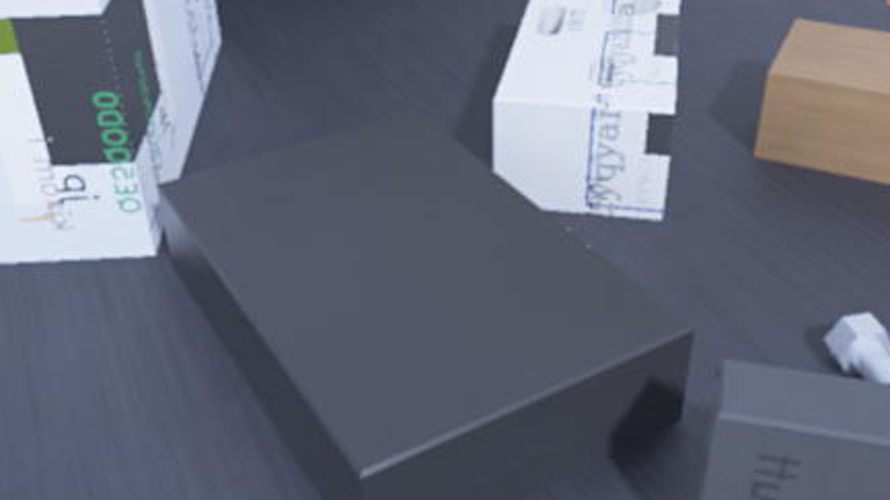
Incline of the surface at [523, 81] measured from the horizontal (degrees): 0°
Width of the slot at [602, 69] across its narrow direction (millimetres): 7 millimetres
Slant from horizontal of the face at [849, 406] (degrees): 0°
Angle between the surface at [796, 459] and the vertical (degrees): 0°
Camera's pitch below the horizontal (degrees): 35°
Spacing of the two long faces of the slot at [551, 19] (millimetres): 8 millimetres
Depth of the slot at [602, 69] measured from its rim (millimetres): 4 millimetres
